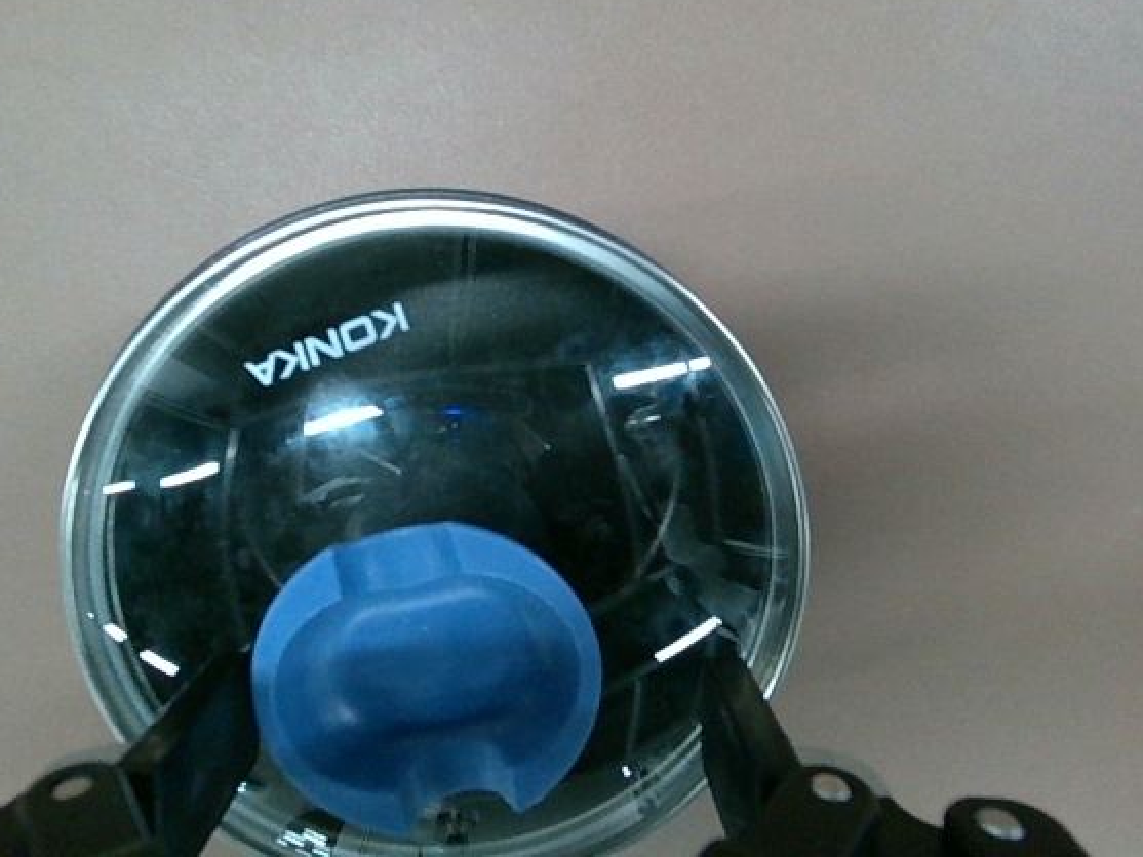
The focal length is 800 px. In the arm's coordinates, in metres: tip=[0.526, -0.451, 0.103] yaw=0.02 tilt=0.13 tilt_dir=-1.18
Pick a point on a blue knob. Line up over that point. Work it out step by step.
Blue knob: at (429, 663)
Going straight down, the gripper lands at: (481, 674)
Error right in the picture ≈ -0.008 m
Error up in the picture ≈ 0.020 m
Picture right, in the arm's axes = (cos(yaw), sin(yaw)) = (cos(0.02), sin(0.02)) = (1.000, 0.020)
Picture up, in the arm's axes = (-sin(yaw), cos(yaw)) = (-0.020, 1.000)
Move = error right × picture right + error up × picture up = -0.008 × (1.000, 0.020) + 0.020 × (-0.020, 1.000) = (-0.008, 0.020) m
New position = tip + move = (0.526, -0.451) + (-0.008, 0.020) = (0.518, -0.431) m
Distance to move = √((-0.008)² + 0.020²) = 0.022 m
Already lined up (within 0.02 m)? 0.022 ≥ 0.02, so no
